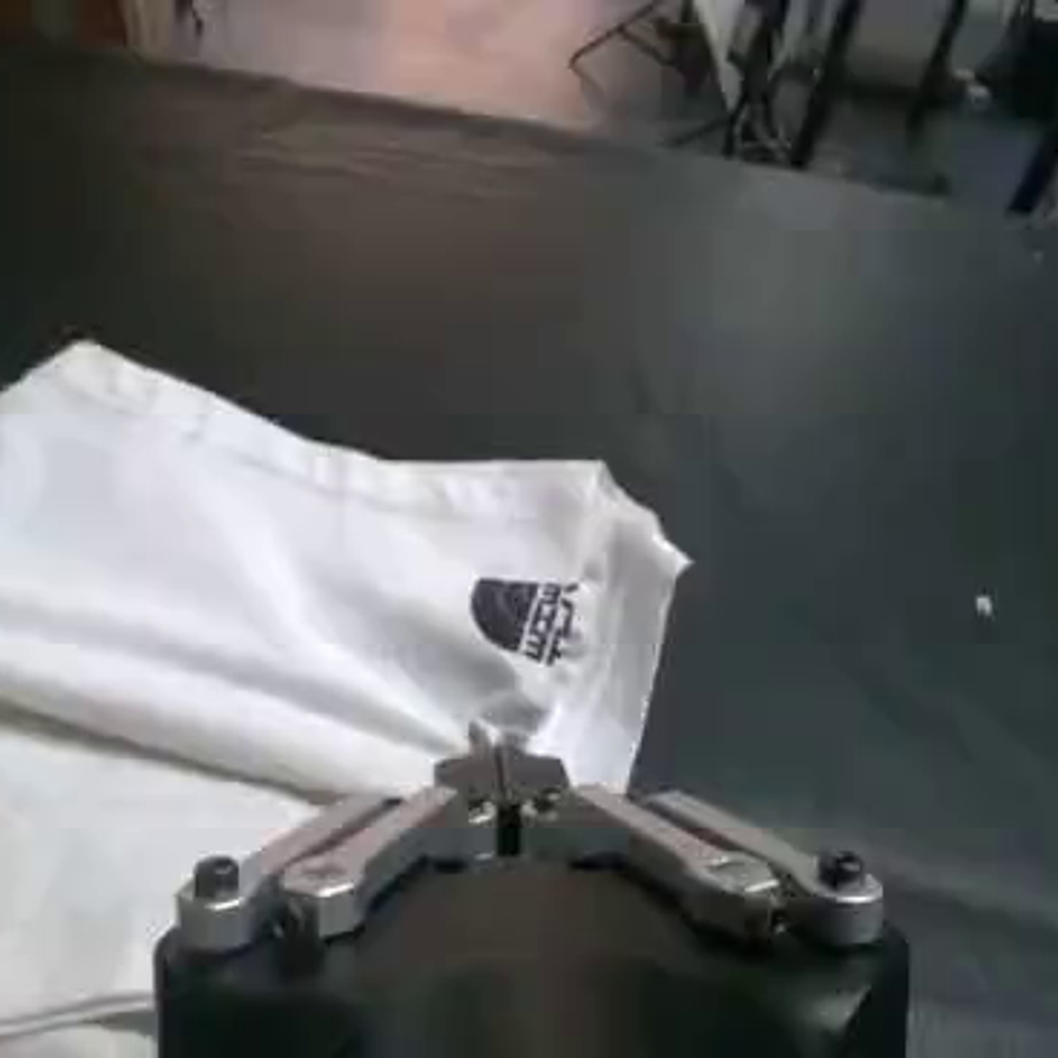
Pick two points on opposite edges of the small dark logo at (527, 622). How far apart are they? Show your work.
True size ≈ 2.7 cm
Edges: (476, 619), (571, 625)
Apparent size = √((571 − 476)² + (625 − 619)²) = 95 px
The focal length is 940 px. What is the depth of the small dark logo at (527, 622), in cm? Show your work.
Depth = focal length × true size / apparent size = 940 × 2.7 / 95 = 26.7 cm
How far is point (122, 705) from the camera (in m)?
0.231
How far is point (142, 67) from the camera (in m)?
0.563
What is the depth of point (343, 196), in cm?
45.9
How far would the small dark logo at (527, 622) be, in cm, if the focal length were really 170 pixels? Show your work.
Depth = focal length × true size / apparent size = 170 × 2.7 / 95 = 4.8 cm
